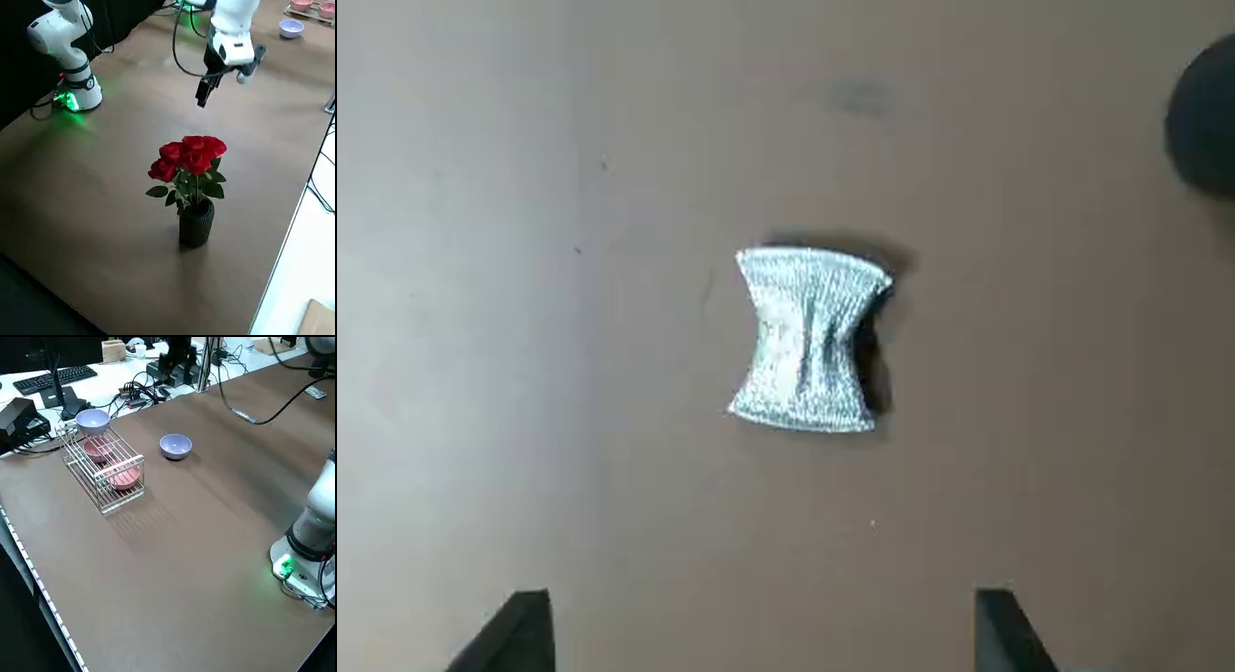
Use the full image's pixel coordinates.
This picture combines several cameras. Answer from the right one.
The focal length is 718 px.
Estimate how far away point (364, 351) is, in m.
0.478
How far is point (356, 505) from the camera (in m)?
0.510
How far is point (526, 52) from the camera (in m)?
0.423
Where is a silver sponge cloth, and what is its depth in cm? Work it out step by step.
Pixel: (808, 343)
Endpoints: (800, 428), (817, 248)
Span in pixels = sqrt((817 - 800)**2 + (428 - 248)**2) = 181 px
Physical span ~ 11.8 cm
Depth = focal length * physical span / span in pixels = 718 * 11.8 / 181 = 46.8 cm
